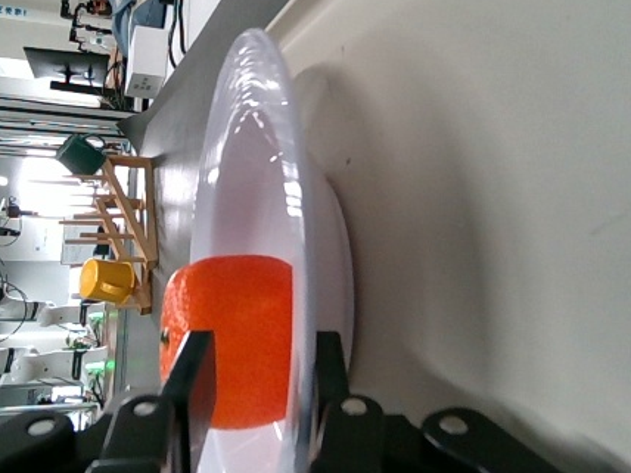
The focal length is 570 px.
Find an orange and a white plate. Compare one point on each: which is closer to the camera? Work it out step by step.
Orange: at (233, 298), depth: about 20.3 cm
White plate: at (267, 202), depth: about 30.1 cm
Depths: 20.3 < 30.1
Closer: orange
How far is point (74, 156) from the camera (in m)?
1.07
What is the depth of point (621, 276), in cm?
10.4
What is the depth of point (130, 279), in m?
0.95
